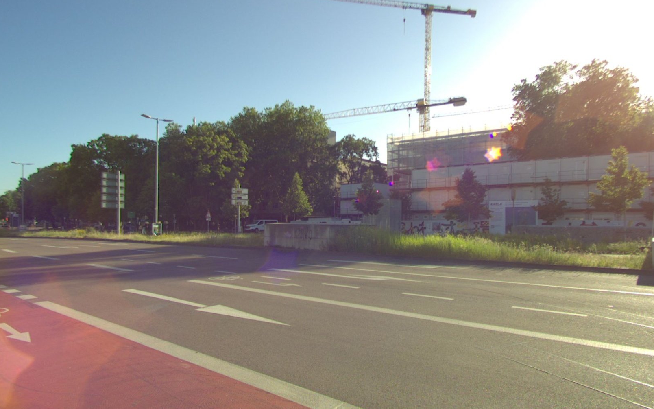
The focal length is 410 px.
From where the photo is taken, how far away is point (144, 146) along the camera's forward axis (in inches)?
3056

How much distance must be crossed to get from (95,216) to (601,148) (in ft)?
247

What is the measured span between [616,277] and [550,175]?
4001 cm

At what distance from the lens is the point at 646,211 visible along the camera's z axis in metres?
39.9

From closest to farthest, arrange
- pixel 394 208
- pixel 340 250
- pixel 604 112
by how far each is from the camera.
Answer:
pixel 340 250
pixel 394 208
pixel 604 112

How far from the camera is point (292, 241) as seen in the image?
1763 cm

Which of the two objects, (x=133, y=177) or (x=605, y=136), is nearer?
(x=605, y=136)

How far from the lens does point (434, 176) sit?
52.9 m

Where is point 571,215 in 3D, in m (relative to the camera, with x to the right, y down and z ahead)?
(25.70, 1.14, 43.61)

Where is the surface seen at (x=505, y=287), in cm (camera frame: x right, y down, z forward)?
(352, 160, 809)

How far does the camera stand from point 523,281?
9.12m

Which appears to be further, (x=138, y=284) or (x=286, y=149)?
(x=286, y=149)

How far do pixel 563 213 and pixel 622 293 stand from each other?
125 feet

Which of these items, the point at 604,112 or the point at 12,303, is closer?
the point at 12,303

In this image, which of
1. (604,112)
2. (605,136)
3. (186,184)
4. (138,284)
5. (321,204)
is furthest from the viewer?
(321,204)

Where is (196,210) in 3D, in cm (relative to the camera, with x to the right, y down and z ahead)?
(-1967, 82, 6035)

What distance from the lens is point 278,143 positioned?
7938cm

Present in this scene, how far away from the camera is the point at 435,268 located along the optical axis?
11632 millimetres

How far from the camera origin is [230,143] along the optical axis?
68.9 m

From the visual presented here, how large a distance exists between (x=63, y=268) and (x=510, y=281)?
13171mm

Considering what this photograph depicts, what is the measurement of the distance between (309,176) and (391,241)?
65.2 metres

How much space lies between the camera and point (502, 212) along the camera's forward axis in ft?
151

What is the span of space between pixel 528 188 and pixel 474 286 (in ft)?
140
